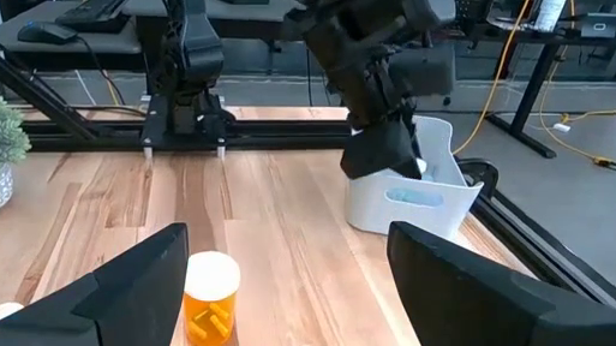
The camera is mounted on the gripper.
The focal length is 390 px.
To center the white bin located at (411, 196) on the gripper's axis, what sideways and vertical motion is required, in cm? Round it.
Right: 15 cm; down: 11 cm
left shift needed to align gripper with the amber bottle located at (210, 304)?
Yes
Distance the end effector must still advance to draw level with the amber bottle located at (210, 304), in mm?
133 mm
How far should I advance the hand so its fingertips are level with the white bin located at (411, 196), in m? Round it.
0.28 m
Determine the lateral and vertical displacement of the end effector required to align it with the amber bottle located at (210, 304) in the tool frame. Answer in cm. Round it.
Left: 5 cm; down: 13 cm
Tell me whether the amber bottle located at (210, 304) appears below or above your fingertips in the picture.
Below
